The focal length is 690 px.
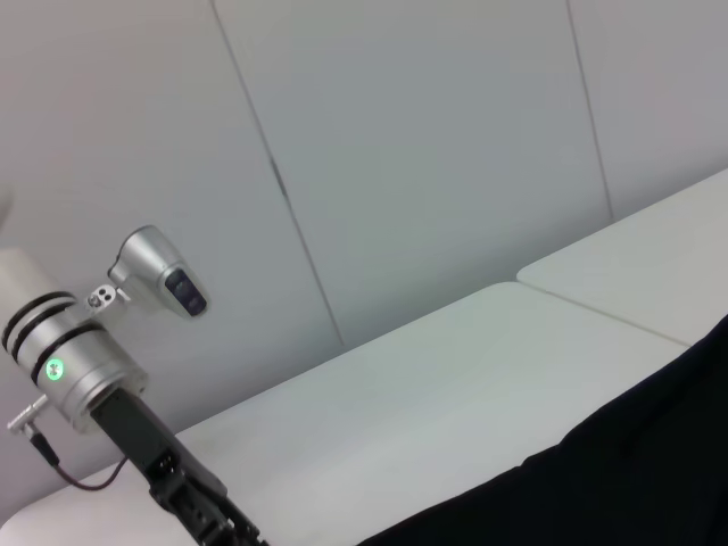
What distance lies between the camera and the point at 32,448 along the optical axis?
749 mm

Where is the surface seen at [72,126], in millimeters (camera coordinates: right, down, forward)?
(-305, -151, 712)

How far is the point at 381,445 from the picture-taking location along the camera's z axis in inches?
23.16

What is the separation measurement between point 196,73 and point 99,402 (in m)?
0.381

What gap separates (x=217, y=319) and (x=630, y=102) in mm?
577

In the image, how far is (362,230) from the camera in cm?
82.6

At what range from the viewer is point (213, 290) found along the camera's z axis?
79.5 cm

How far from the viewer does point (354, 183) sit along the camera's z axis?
2.650 ft

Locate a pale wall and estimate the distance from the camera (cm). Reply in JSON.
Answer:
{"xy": [398, 149], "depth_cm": 81.1}

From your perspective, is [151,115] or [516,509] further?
[151,115]

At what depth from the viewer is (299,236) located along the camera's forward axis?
807 mm

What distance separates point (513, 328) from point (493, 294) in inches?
3.96

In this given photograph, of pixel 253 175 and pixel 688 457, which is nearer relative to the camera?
pixel 688 457

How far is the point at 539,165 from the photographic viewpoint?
86.8 centimetres

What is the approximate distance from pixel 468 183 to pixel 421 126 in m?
0.094

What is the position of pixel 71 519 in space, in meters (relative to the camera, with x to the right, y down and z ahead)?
(-0.286, 0.233, 0.664)

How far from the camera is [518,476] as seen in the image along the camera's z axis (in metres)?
0.483

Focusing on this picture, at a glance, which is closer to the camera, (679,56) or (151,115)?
(151,115)
